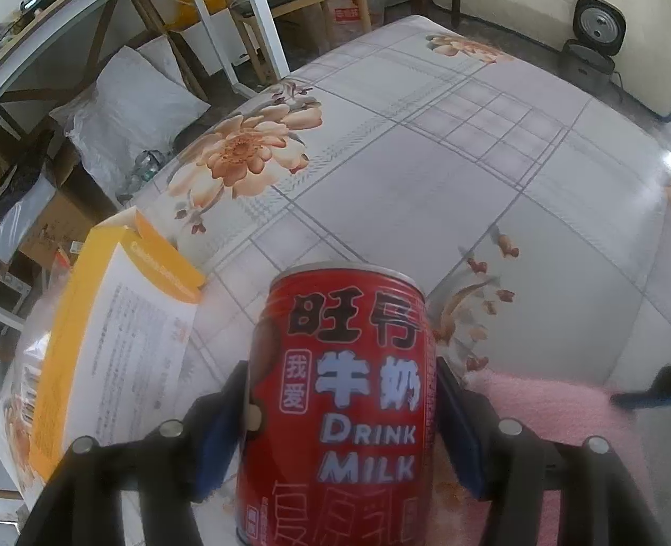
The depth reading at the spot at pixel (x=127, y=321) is 11.9 cm.
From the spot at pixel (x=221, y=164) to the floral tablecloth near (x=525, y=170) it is 22.0 cm.
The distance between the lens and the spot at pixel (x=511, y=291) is 14.8 cm.
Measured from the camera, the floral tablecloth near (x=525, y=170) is 18.1 cm away.
